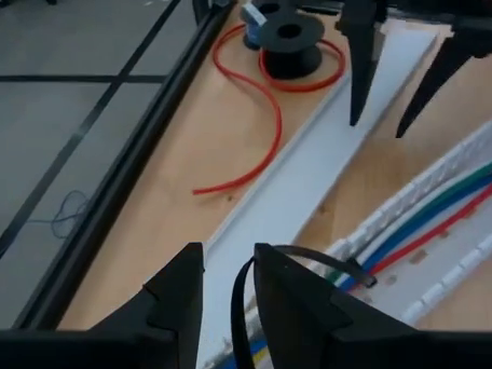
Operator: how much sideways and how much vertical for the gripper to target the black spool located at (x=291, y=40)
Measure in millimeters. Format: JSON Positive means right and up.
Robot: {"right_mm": 78, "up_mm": 84}
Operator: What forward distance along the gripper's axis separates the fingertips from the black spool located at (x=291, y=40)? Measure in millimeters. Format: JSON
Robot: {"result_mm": 276}
